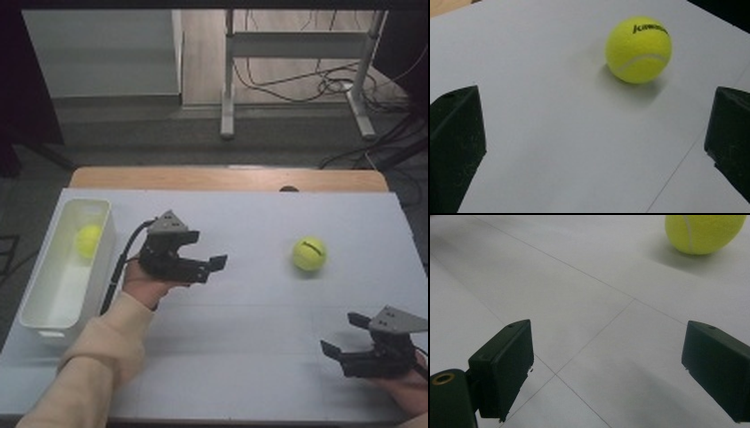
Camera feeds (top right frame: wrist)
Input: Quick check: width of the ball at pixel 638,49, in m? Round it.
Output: Around 0.06m.
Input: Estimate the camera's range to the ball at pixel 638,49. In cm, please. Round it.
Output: Around 27cm.
